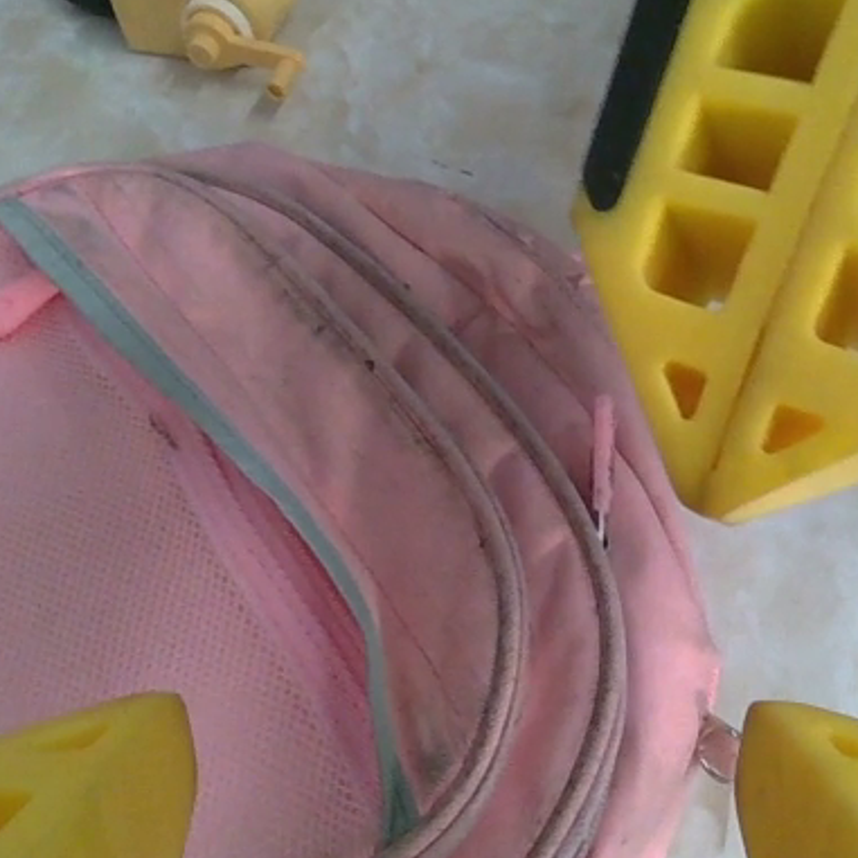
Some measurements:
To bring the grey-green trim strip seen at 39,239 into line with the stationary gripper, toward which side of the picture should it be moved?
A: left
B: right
B
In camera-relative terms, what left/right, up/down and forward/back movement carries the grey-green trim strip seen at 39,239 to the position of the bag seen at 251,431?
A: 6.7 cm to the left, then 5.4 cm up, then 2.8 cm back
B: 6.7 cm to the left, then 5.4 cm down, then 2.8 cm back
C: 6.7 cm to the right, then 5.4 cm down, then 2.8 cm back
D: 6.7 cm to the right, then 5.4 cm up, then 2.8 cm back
C
